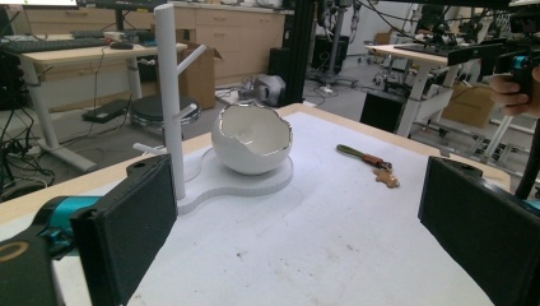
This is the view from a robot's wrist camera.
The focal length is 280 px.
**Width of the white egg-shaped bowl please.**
Approx. 132 millimetres.

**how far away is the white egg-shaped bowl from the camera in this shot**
Approx. 507 millimetres.

